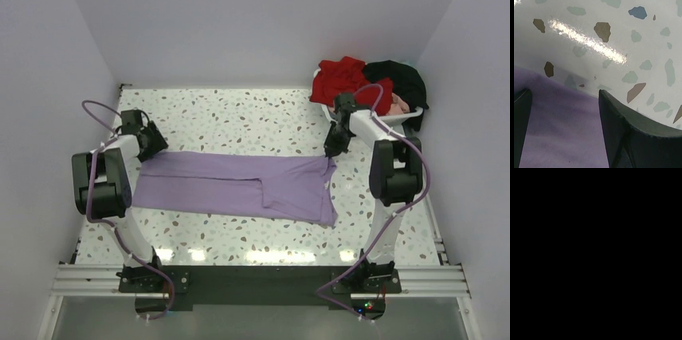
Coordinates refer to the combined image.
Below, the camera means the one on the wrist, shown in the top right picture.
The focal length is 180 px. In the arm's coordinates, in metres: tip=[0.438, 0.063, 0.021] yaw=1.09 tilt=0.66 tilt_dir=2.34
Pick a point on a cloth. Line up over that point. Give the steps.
Cloth: pixel (558, 135)
Going straight down, the gripper lands at: (562, 88)
Error right in the picture ~ -0.004 m
Error up in the picture ~ -0.047 m
Picture right, in the arm's axes = (cos(yaw), sin(yaw)) = (cos(1.09), sin(1.09)) = (0.462, 0.887)
Picture up, in the arm's axes = (-sin(yaw), cos(yaw)) = (-0.887, 0.462)
Move = error right * picture right + error up * picture up = -0.004 * (0.462, 0.887) + (-0.047) * (-0.887, 0.462) = (0.040, -0.025) m
New position = tip + move = (0.438, 0.063) + (0.040, -0.025) = (0.478, 0.038) m
Length of the move = sqrt(0.040**2 + (-0.025)**2) = 0.047 m
Lined up to begin with (within 0.02 m)? 0.047 >= 0.02, so no
